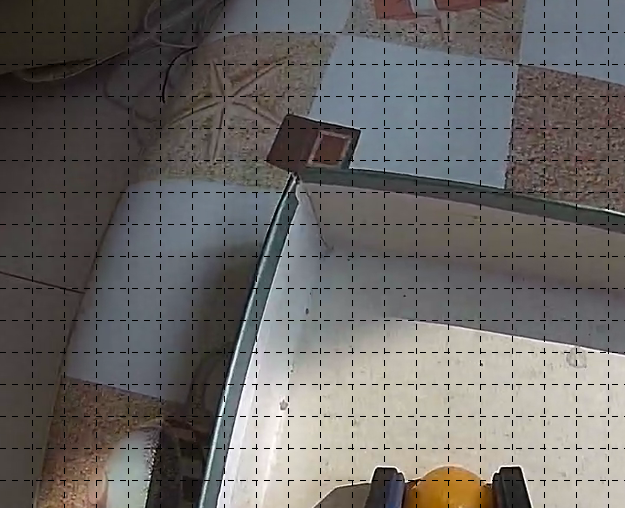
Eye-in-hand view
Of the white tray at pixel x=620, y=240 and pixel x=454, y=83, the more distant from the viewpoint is pixel x=454, y=83.
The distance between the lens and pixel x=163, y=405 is 5.6 inches.
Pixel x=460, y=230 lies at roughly 4.9 inches from the camera.
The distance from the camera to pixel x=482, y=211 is 4.6 inches.
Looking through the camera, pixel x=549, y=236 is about 4.6 inches away.
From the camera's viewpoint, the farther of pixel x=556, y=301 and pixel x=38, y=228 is pixel x=38, y=228.
